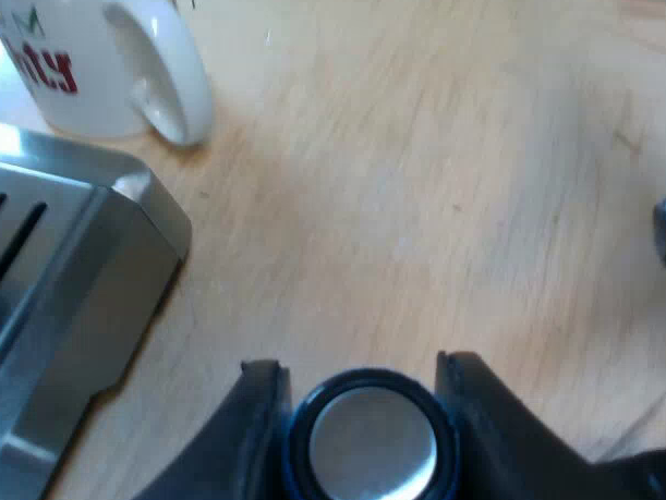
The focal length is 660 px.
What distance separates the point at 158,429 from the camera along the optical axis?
248mm

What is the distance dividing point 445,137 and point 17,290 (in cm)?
20.4

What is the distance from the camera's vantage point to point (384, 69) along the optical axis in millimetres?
356

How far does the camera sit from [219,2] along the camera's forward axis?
0.388m

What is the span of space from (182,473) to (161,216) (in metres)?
0.185

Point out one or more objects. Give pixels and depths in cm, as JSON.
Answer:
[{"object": "white mug", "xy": [93, 61], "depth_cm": 28.7}, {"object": "blue tamper", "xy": [372, 447], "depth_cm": 9.3}]

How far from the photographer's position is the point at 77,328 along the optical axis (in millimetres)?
220

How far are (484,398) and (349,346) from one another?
0.561 feet

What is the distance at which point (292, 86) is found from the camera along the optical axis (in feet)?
1.145

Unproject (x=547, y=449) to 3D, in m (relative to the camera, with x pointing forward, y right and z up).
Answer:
(0.083, 0.027, -0.025)

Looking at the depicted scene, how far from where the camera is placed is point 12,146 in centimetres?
25.3

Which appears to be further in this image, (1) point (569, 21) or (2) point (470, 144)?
(1) point (569, 21)

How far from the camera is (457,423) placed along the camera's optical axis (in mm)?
101

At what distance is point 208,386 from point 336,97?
0.166 meters

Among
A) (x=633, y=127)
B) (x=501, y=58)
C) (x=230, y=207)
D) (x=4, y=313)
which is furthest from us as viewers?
(x=501, y=58)

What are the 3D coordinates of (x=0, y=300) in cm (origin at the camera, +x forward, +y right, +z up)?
(21.4, -10.6, -1.6)

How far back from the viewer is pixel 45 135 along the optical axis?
259mm

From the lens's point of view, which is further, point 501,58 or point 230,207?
point 501,58
